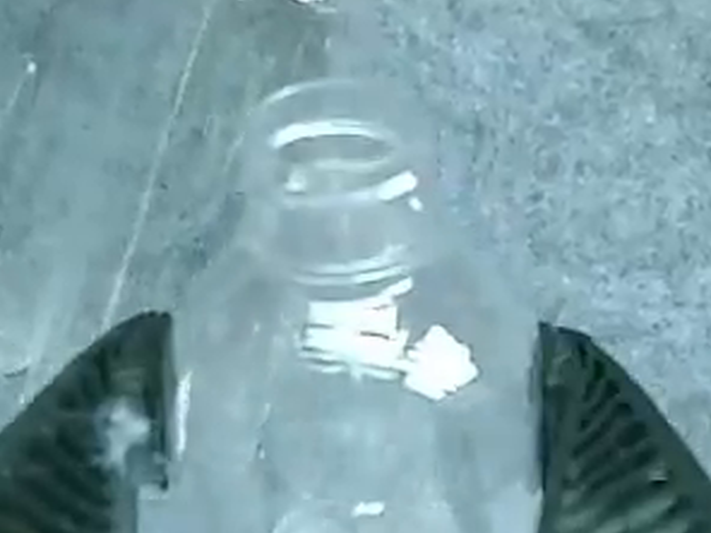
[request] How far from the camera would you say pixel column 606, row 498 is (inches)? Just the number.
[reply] 3.9
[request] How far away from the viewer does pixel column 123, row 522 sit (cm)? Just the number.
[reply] 10.1
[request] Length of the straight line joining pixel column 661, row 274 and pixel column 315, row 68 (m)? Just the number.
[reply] 0.080
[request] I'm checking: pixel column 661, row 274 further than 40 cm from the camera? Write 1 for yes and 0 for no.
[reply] 0
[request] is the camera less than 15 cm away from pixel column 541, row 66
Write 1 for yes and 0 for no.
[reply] 0
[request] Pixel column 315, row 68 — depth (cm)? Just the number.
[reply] 20.5
